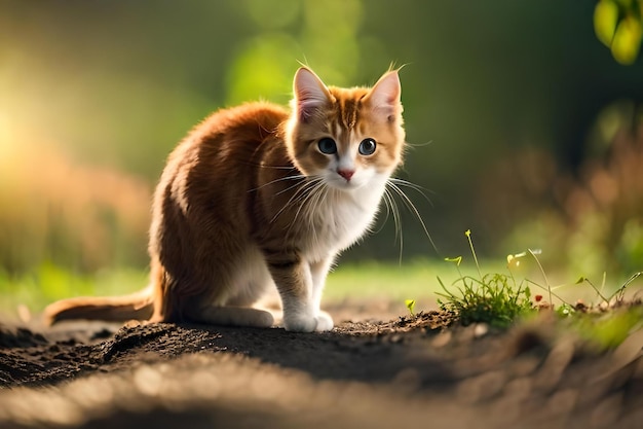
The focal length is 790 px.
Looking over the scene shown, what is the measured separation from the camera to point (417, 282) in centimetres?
469

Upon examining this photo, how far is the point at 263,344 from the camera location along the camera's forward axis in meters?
2.50

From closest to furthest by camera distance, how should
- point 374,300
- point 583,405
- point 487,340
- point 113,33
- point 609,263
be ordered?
1. point 583,405
2. point 487,340
3. point 374,300
4. point 609,263
5. point 113,33

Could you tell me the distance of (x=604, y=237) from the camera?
207 inches

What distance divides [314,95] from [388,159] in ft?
1.12

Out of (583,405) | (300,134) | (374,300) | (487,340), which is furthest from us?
(374,300)

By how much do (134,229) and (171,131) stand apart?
5.81 ft

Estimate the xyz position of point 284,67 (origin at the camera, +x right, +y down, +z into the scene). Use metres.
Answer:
(-0.35, -1.36, 7.30)

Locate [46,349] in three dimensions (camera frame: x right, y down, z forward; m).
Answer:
(-1.17, 0.57, 3.35)

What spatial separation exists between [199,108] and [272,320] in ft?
16.1

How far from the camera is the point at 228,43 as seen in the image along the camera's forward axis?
7762 millimetres

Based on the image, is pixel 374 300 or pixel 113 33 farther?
pixel 113 33

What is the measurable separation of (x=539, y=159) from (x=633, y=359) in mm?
4872

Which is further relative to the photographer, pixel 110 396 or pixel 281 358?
pixel 281 358

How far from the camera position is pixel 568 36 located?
7477mm

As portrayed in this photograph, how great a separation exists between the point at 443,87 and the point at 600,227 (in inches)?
125

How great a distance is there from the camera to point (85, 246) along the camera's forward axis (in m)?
5.76

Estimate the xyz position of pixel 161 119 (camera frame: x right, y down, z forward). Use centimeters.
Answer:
(-150, -89, 740)

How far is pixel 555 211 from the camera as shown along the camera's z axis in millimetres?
5965

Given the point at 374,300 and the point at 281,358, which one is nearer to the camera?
the point at 281,358

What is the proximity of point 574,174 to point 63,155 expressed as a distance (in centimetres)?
409

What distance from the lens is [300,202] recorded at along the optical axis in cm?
277

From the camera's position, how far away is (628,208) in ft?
17.3
